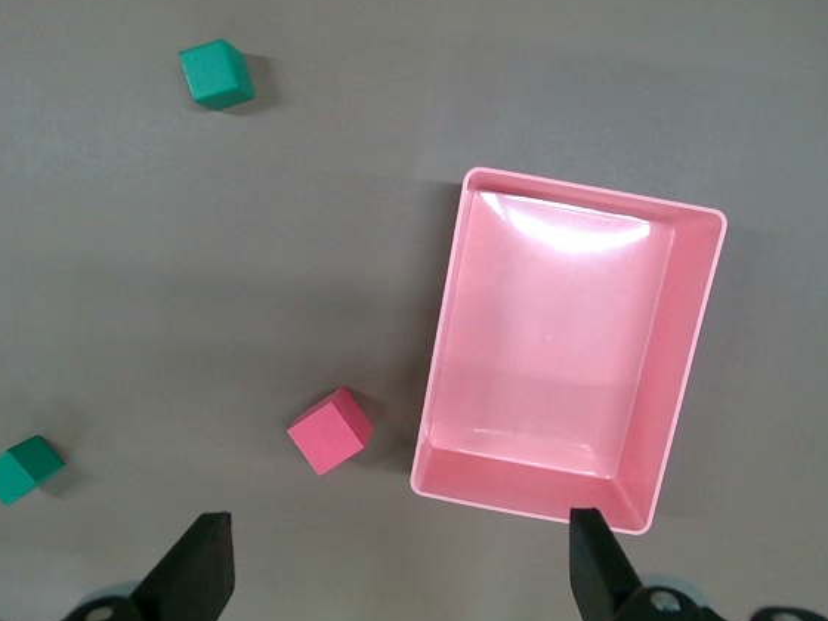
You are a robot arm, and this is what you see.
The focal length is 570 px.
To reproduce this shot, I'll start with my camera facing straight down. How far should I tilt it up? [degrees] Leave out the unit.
11
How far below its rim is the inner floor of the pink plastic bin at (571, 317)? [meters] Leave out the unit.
0.094
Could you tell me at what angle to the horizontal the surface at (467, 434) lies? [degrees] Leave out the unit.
0
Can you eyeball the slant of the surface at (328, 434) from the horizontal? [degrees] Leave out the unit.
1
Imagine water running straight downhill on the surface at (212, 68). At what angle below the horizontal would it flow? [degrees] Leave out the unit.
1
